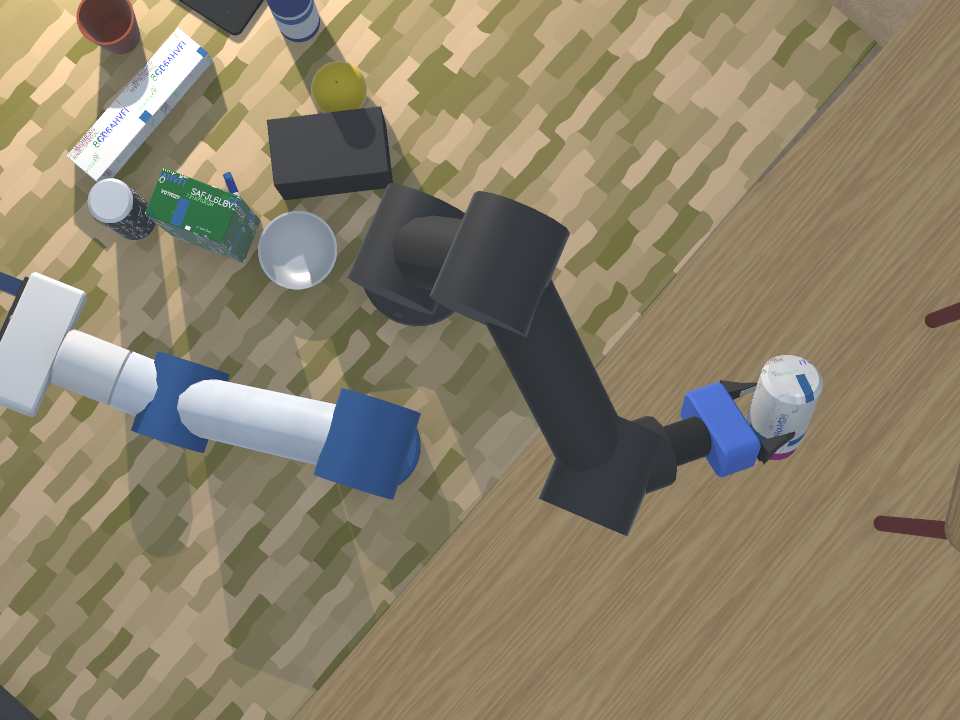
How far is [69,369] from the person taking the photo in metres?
1.665

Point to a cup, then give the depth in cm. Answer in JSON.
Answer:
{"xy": [109, 24], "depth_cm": 192.1}

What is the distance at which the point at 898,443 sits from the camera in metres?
2.747

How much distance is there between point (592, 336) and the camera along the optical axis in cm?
189.2

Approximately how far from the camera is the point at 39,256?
1.902 m

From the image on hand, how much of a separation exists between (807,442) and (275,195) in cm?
124.5

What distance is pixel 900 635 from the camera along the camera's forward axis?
272.0 cm

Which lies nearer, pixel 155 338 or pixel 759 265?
pixel 155 338

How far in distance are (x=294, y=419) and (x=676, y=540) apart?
4.278ft

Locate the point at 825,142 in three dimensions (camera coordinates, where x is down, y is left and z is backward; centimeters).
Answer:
(-39.9, -63.4, -279.1)

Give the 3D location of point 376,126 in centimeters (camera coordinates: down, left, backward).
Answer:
(-27.8, 12.3, -181.4)

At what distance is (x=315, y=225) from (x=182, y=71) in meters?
0.250

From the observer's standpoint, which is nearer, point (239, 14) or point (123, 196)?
point (123, 196)

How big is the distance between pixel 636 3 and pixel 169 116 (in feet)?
1.990

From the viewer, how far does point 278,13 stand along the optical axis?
181.2cm

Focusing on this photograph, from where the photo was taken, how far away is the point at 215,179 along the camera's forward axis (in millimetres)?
1909

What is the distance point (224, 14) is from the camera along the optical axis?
6.291 feet

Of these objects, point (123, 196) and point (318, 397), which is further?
point (318, 397)
